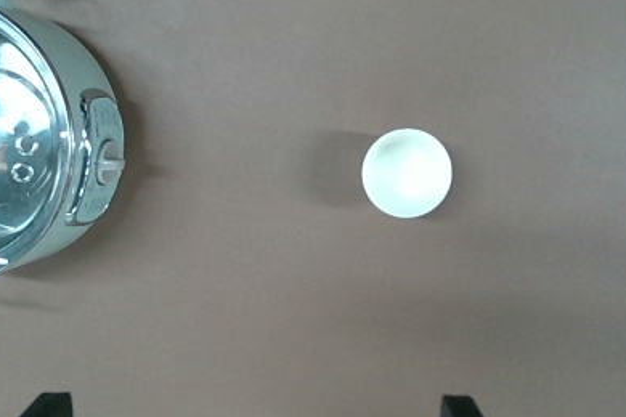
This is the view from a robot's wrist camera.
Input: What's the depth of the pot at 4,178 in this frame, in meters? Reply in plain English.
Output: The distance from the camera to the pot at 4,178 is 0.590 m.
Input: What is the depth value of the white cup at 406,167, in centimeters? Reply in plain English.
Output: The white cup at 406,167 lies at roughly 55.4 cm from the camera.
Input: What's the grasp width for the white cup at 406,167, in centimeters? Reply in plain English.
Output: Side to side, the width of the white cup at 406,167 is about 7.8 cm.
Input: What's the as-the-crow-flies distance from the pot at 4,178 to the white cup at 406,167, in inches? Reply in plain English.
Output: The white cup at 406,167 lies at a distance from the pot at 4,178 of about 14.9 in.
